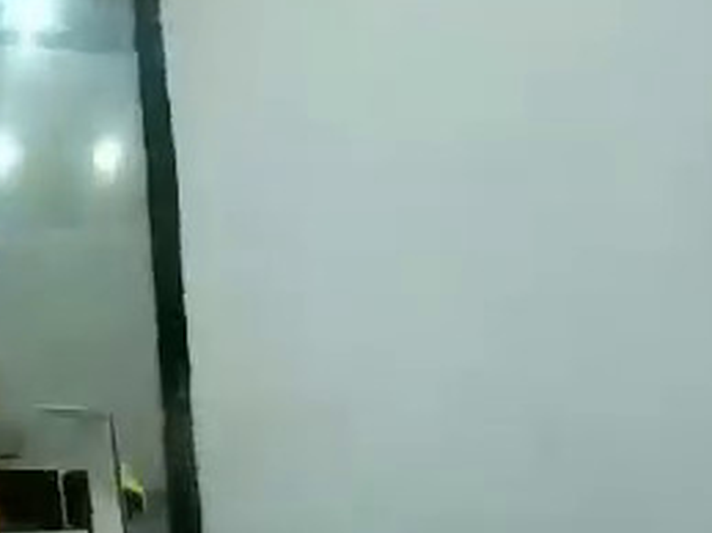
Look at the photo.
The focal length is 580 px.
Query: Give me the depth of the surface at (x=125, y=339).
Result: ~980 mm
Query: Give me the depth of the surface at (x=419, y=201).
Result: ~587 mm
Query: Give me the depth of the surface at (x=31, y=339).
Result: ~874 mm
Query: Give me the depth of the surface at (x=630, y=451).
Result: ~394 mm
